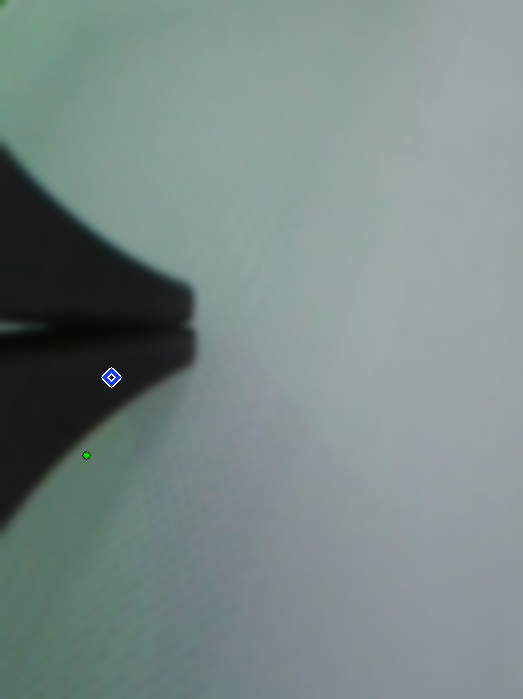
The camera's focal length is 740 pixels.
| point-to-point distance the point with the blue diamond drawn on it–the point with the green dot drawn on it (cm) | 4 |
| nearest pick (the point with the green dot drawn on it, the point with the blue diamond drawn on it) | point with the blue diamond drawn on it |
